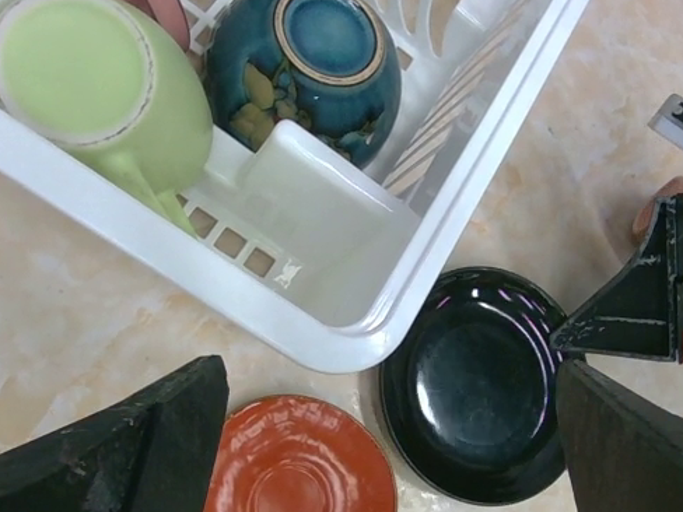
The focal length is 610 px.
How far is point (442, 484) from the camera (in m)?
0.356
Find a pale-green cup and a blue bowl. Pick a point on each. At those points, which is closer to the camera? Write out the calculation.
Pale-green cup: at (98, 81), depth ≈ 21.4 cm
Blue bowl: at (303, 46), depth ≈ 31.3 cm
Depths: 21.4 < 31.3
Closer to the camera: pale-green cup
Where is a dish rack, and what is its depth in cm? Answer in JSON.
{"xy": [63, 171], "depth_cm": 19.4}
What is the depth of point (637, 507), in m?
0.100
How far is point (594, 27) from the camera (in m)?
0.510
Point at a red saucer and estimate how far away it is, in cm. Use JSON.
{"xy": [294, 507], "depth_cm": 33.3}
